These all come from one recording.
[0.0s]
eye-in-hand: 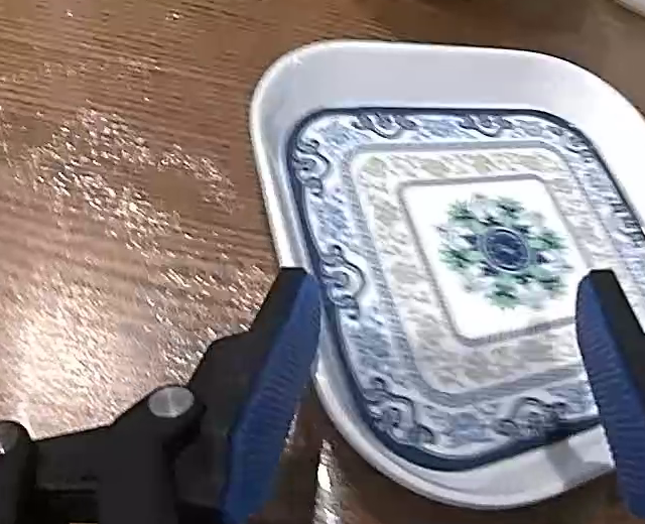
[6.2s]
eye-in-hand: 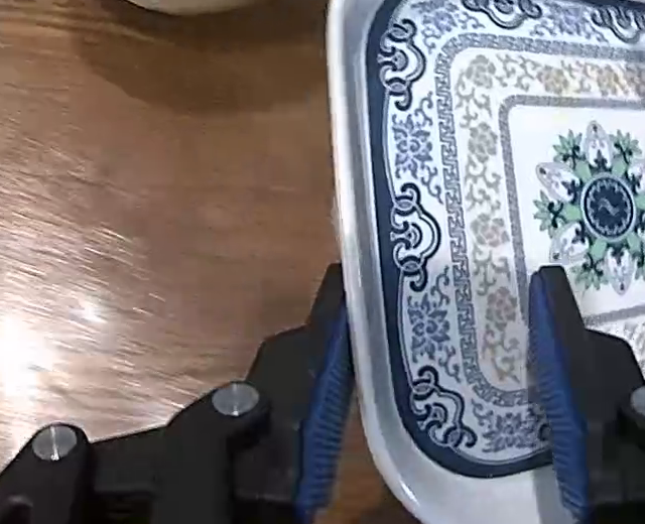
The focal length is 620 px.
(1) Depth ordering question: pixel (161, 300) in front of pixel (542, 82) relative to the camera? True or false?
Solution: False.
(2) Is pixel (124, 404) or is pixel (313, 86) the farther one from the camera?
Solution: Pixel (313, 86).
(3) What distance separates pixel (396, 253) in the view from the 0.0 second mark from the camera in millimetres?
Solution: ~169 mm.
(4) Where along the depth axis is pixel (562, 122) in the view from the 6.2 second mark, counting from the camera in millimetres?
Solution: ~138 mm.
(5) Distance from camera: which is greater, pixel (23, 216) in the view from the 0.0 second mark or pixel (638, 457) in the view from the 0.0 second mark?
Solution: Pixel (23, 216) in the view from the 0.0 second mark.
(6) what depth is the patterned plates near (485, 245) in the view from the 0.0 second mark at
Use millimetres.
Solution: ~177 mm.
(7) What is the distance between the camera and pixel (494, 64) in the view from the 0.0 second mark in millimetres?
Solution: ~205 mm.
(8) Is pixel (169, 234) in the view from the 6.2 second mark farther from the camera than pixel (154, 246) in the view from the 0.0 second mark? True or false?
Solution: True.
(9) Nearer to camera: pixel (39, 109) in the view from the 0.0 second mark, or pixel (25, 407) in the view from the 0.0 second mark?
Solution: Pixel (25, 407) in the view from the 0.0 second mark.
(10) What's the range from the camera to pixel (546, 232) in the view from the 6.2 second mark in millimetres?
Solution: ~134 mm.
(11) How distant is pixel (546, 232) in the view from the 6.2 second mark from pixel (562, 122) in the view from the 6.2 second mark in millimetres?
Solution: ~28 mm.
